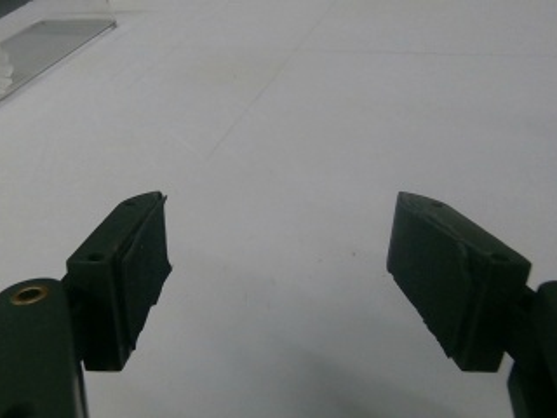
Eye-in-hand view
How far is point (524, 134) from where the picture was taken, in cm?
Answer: Close to 19.3cm.
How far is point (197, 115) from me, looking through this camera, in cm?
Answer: Close to 25.1cm.
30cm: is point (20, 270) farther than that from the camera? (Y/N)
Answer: N
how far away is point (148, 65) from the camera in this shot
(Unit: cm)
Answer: Depth: 32.2cm.
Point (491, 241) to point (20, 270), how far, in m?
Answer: Just about 0.199m.
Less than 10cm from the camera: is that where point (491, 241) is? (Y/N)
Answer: Y
